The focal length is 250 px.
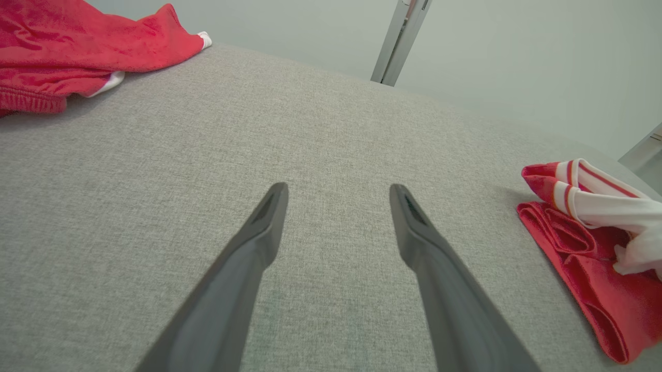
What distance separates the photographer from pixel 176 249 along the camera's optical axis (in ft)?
0.491

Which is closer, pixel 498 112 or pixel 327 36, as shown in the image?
pixel 327 36

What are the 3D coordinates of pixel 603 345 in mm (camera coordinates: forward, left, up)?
(171, -202, -126)

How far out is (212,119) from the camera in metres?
0.233

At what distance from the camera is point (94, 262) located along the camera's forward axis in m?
0.134

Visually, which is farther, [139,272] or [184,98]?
[184,98]

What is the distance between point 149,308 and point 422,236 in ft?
0.472

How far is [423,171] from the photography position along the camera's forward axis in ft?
0.837

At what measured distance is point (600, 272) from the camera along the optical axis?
19.3 centimetres

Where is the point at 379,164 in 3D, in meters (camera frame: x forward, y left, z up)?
(0.245, -0.047, 0.012)

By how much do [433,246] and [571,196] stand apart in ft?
0.710

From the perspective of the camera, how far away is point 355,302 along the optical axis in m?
0.156

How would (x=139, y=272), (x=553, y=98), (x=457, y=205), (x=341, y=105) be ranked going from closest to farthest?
1. (x=139, y=272)
2. (x=457, y=205)
3. (x=341, y=105)
4. (x=553, y=98)

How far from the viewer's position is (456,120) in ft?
1.243

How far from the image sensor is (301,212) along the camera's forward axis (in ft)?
0.612

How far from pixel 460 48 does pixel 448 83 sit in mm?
100

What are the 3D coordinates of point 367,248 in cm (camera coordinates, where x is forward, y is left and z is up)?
(18.0, -2.7, -5.2)

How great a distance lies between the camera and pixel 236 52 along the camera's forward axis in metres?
0.369

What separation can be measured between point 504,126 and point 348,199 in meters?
0.378

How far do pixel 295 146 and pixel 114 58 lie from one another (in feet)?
0.645

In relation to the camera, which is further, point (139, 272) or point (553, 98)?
point (553, 98)

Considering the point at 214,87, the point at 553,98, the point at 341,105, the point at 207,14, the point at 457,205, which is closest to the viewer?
the point at 457,205

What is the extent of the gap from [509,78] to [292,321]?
2.899 feet
